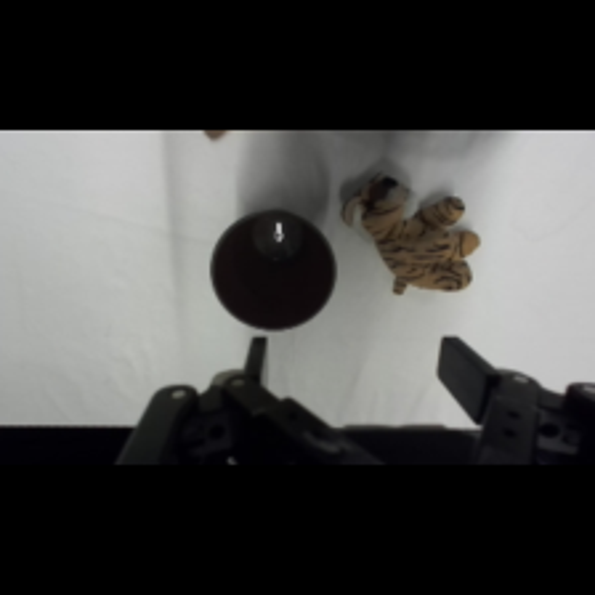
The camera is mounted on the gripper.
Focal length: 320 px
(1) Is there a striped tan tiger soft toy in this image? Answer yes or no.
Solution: Yes
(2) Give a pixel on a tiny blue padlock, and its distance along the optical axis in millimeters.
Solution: I don't see any tiny blue padlock in this image.
